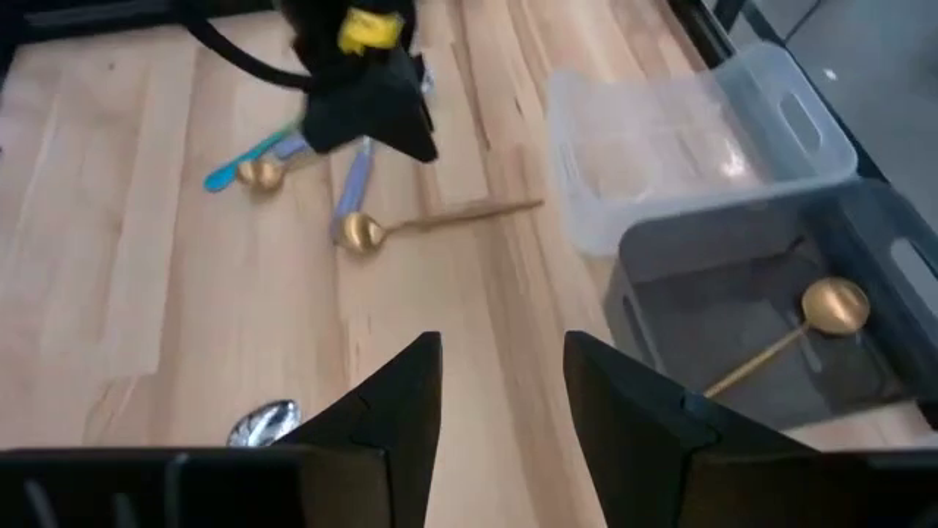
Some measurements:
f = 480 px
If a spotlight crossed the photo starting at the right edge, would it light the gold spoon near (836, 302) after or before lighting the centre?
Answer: before
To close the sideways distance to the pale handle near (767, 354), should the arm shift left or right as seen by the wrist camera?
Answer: right
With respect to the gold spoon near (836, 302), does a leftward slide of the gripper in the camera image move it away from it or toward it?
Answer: away from it
